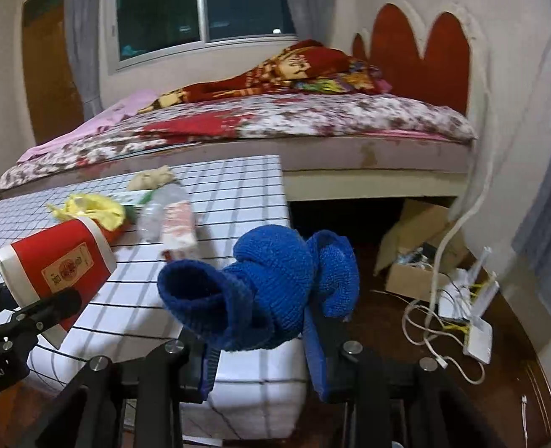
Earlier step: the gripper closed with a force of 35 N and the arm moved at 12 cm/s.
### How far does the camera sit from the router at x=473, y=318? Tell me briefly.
Around 22.7 inches.

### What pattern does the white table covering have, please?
A grid of dark lines

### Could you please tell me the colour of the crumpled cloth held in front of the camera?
Dark blue

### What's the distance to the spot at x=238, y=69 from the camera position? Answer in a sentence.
The depth is 69.6 inches.

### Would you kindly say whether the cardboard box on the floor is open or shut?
Open

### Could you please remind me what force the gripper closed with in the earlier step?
The gripper closed with a force of 35 N.

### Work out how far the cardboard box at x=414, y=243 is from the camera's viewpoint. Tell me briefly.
Somewhere near 35.1 inches.

